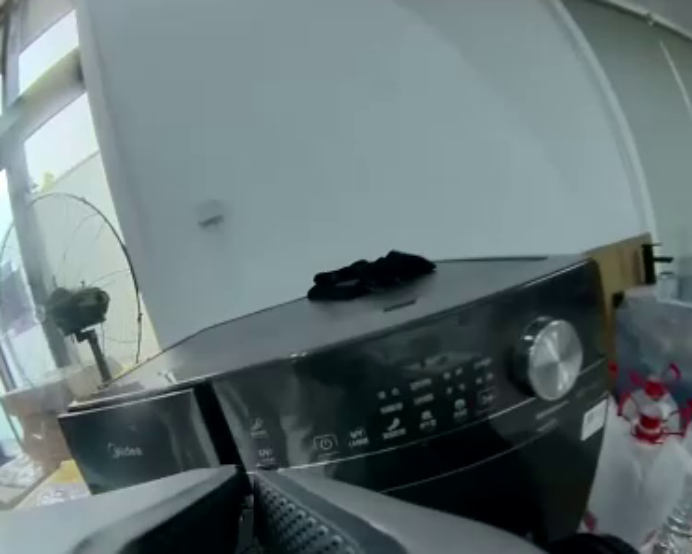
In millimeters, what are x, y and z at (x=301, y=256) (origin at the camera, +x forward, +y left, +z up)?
(1009, 155, 75)

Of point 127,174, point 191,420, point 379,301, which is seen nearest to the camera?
point 191,420

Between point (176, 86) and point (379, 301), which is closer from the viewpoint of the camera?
point (379, 301)

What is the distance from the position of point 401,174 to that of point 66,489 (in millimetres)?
1462

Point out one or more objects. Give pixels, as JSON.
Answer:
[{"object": "dark garment", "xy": [370, 275]}]

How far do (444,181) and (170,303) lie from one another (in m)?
1.134

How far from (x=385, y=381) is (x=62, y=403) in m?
1.286

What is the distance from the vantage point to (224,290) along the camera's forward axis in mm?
968

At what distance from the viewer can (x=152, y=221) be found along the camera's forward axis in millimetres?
922

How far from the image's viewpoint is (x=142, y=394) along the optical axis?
201 millimetres

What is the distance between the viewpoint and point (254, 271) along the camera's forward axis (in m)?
0.985

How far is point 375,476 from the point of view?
0.220 m

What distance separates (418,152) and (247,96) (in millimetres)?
663

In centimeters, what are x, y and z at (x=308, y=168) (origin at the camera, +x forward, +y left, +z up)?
(101.2, 11.8, 39.0)

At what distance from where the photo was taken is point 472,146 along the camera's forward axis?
3.633 feet

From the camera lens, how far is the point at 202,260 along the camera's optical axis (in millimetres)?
954

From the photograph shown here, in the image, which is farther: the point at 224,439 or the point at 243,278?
the point at 243,278

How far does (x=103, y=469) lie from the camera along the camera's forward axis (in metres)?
0.176
